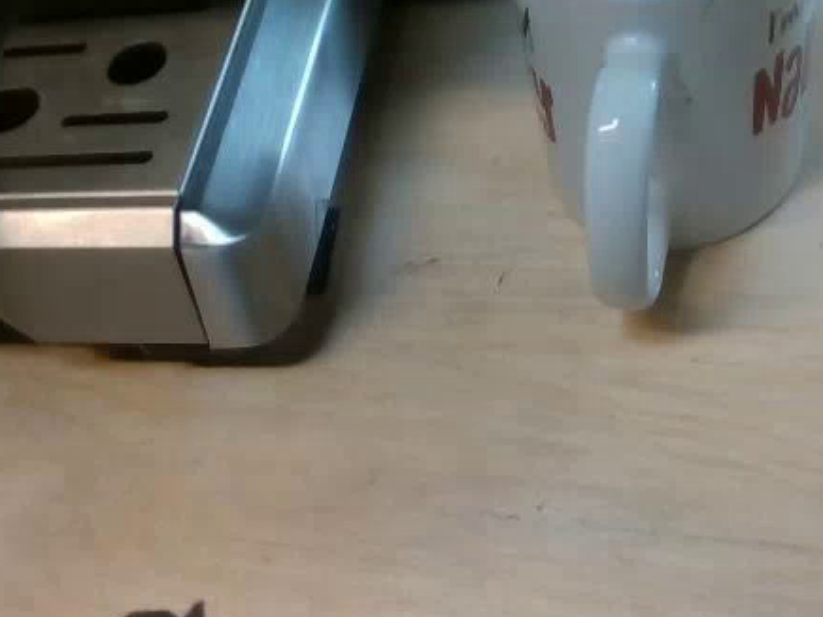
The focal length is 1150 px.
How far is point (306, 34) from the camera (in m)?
0.35
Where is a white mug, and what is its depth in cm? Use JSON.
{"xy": [667, 74], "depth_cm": 28.8}
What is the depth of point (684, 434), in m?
0.32
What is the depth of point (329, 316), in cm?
36.2
